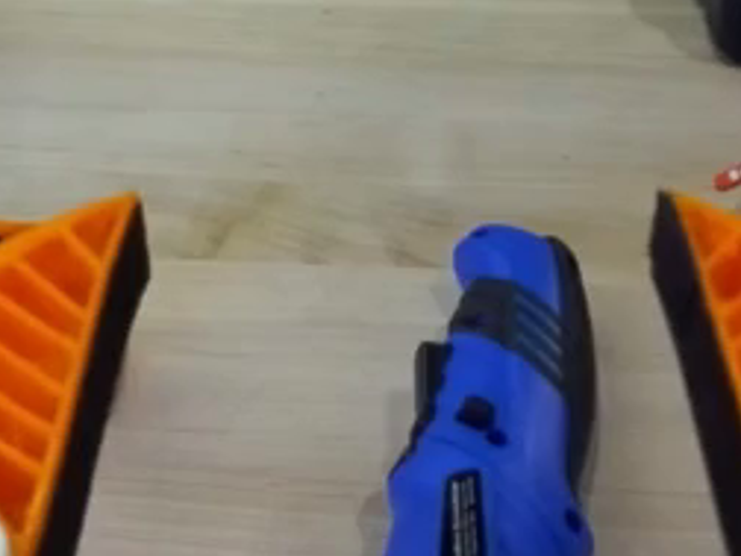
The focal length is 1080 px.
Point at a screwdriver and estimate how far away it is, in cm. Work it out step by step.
Position in the image: (492, 445)
Endpoints: (396, 467), (580, 490)
Size in pixels = √((580 − 396)² + (490 − 467)²) = 185 px
Actual size ≈ 5.0 cm
Depth = focal length × actual size ÷ size in pixels = 1080 × 5.0 ÷ 185 = 29.2 cm
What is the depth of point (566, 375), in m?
0.319
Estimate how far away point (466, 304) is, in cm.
34.6
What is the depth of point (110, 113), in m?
0.473
